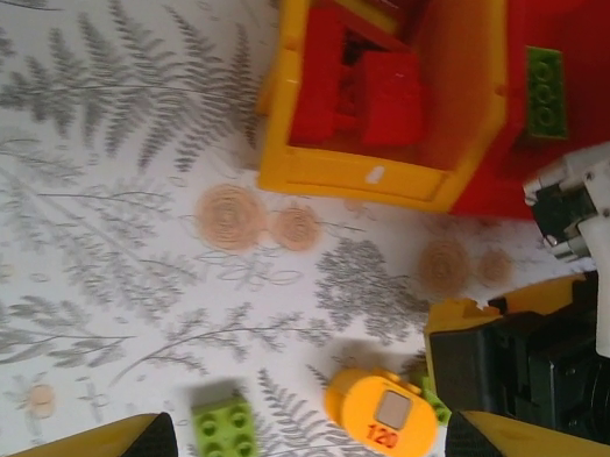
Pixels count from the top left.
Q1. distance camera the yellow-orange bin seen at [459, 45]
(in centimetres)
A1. ~26.4 centimetres.

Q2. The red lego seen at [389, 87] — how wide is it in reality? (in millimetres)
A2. ~38 millimetres.

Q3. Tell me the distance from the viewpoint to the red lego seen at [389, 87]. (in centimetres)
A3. ~25.3 centimetres.

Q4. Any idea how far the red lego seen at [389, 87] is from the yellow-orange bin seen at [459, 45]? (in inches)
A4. ~2.1 inches.

